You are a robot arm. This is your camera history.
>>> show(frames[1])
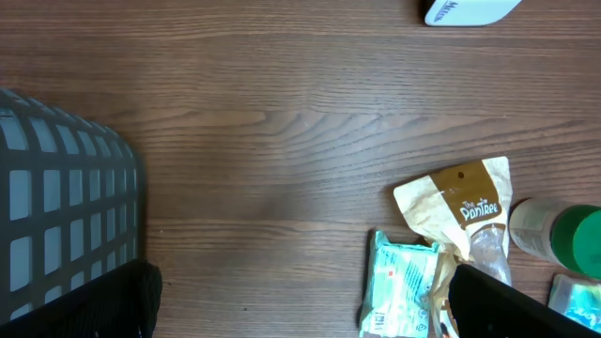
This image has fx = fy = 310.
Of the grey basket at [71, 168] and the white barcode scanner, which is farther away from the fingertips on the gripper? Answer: The white barcode scanner.
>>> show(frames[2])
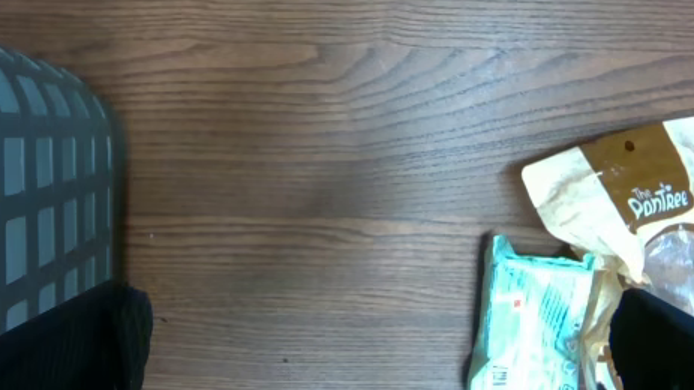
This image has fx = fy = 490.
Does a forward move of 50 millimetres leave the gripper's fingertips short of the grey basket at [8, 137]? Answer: Yes.
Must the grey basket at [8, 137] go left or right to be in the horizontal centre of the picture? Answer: Right.
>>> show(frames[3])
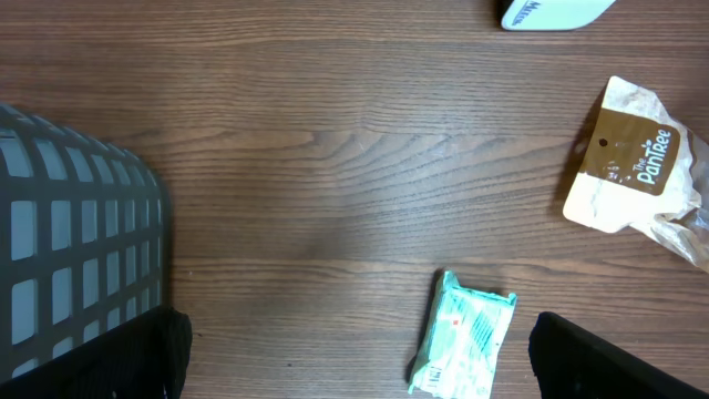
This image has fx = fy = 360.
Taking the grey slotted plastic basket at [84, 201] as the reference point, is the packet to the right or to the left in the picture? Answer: Right.
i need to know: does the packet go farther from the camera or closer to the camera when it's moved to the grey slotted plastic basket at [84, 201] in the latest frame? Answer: Closer.
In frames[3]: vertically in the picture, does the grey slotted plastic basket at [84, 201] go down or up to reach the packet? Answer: Down.
